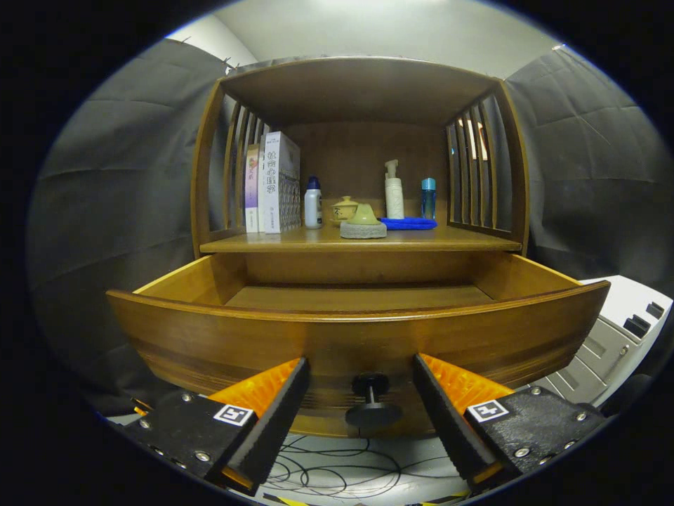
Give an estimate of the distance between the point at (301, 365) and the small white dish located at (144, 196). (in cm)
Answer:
I don't see the small white dish anywhere in the frame.
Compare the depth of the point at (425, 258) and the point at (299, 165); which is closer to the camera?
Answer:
The point at (425, 258), by the look of it.
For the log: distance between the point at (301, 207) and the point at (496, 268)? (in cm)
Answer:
Around 49.4 cm.
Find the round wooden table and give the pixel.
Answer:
I can't answer that: there isn't a round wooden table in the photo.
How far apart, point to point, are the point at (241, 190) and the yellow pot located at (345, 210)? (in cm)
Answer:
My estimate is 24.1 cm.
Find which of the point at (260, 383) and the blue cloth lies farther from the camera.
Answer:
I'd go with the blue cloth.
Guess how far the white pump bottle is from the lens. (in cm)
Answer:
The depth is 53.0 cm.
